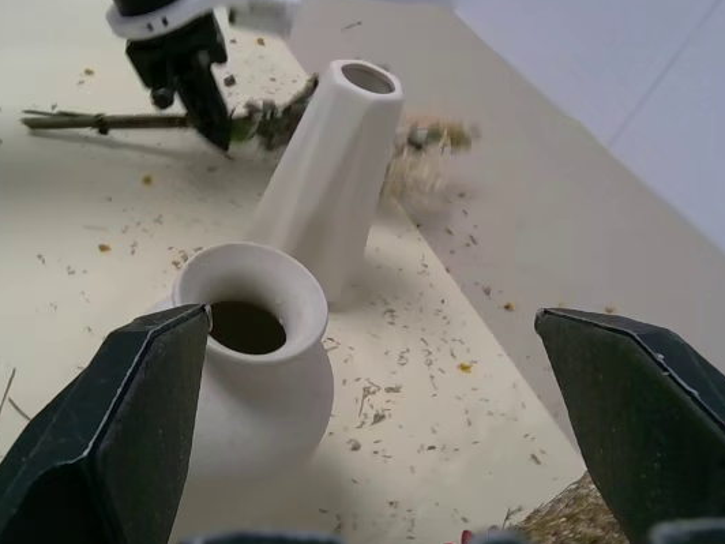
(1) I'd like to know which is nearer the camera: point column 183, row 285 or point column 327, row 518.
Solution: point column 183, row 285
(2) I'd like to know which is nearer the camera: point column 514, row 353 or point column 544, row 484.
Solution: point column 544, row 484
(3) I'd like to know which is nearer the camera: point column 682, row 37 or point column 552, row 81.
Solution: point column 682, row 37
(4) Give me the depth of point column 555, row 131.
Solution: Looks like 72 cm.
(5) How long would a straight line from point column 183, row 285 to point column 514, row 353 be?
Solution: It comes to 29 cm.
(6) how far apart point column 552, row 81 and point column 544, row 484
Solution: About 57 cm.
